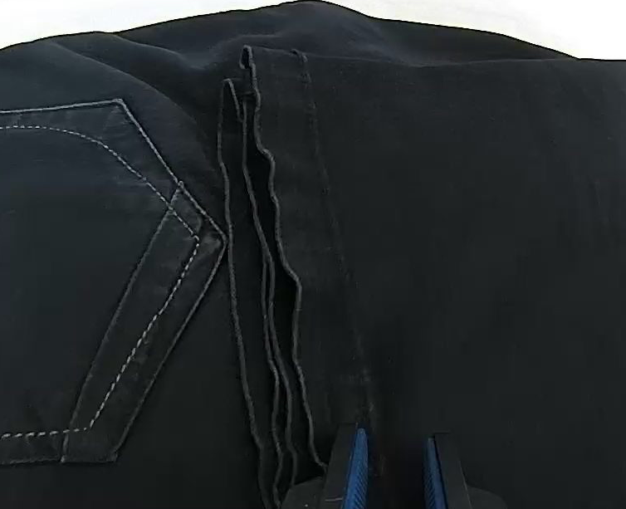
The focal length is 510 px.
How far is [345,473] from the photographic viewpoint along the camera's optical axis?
101mm

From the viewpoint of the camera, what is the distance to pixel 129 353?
0.144 m

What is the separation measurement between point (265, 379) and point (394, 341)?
39 mm

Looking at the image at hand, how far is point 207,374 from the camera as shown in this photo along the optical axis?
0.142m

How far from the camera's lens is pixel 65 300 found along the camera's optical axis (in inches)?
5.98

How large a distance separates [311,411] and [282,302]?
0.035 m

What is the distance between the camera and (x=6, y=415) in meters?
0.128

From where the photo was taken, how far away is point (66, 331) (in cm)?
14.7

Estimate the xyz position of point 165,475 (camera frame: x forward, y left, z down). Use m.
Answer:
(0.126, 0.042, 0.057)

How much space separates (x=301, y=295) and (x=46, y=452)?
89 millimetres

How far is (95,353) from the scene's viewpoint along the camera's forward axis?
0.472 ft

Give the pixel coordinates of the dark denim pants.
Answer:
[409,249]

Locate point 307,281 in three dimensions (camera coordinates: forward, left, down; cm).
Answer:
(15.4, 0.2, 0.8)

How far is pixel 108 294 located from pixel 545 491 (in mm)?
146

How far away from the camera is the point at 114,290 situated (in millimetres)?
155
